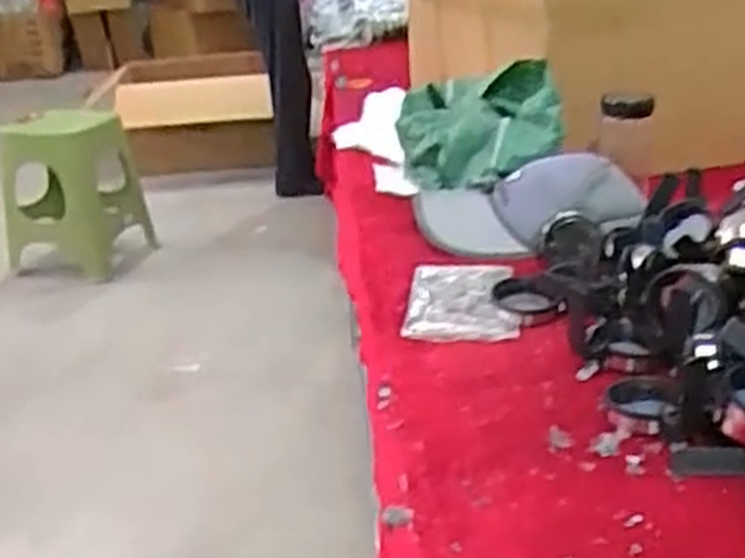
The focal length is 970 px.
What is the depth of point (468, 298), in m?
0.96
